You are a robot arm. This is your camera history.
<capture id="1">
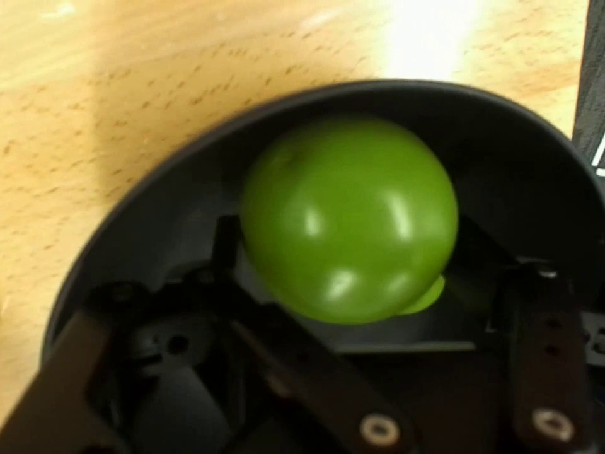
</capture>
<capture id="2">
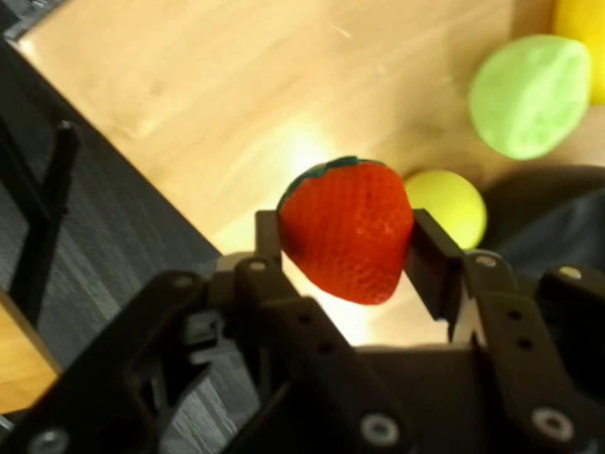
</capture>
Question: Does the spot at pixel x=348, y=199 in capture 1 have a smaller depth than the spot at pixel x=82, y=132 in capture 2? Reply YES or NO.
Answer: YES

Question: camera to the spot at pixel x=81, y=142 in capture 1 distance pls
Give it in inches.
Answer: 5.9 inches

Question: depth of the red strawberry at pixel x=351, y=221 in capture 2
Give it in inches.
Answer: 5.8 inches

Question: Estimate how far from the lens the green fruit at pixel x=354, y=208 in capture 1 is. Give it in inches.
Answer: 5.0 inches

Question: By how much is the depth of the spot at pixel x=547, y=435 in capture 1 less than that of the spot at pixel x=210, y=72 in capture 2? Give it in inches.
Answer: 7.3 inches

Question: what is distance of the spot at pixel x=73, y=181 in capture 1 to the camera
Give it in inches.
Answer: 6.1 inches

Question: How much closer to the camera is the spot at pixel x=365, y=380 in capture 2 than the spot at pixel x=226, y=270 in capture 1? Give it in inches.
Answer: 1.9 inches

